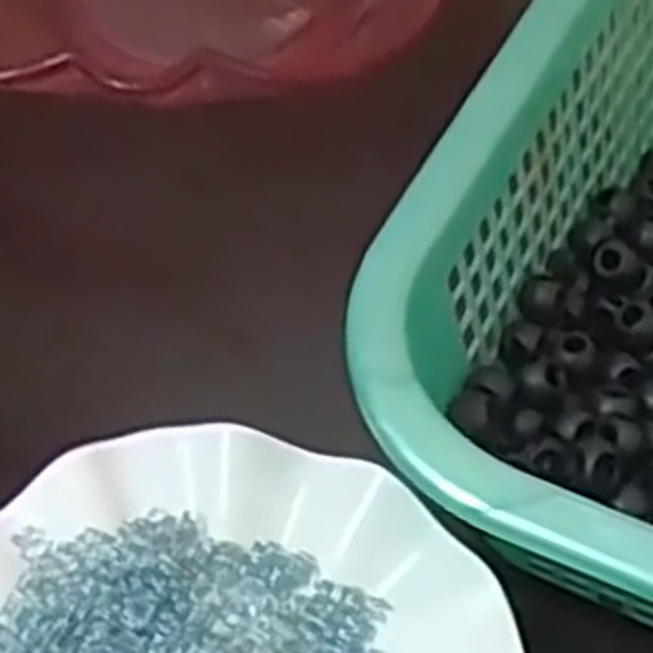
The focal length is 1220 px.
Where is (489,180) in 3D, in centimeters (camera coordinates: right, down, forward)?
(4.5, -4.0, 33.9)

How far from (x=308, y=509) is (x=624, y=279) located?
0.415 ft

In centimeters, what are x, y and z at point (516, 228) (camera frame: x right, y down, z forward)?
(5.6, -2.9, 36.2)

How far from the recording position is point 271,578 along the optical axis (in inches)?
14.18

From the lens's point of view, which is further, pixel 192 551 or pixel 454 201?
pixel 192 551

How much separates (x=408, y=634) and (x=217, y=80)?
20.8 cm

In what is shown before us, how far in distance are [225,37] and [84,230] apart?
0.316ft

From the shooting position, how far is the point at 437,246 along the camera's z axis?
32.1 centimetres

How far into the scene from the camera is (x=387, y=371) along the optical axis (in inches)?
11.61

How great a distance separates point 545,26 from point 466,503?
157 millimetres

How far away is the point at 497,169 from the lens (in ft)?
1.12

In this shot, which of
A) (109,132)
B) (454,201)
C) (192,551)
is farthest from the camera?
(109,132)

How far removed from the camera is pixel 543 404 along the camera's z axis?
0.36 m

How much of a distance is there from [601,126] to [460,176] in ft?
0.31

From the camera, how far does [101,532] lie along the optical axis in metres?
0.36

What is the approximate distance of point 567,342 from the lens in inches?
14.47

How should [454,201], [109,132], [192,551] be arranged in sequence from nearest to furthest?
[454,201], [192,551], [109,132]

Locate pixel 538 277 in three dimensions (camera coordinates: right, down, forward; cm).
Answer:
(6.6, -1.5, 37.9)

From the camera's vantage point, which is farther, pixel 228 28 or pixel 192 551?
pixel 228 28

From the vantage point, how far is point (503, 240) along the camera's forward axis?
35.7 cm

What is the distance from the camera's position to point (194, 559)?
0.36 m

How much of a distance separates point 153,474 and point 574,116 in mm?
170

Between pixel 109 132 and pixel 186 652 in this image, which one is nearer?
pixel 186 652
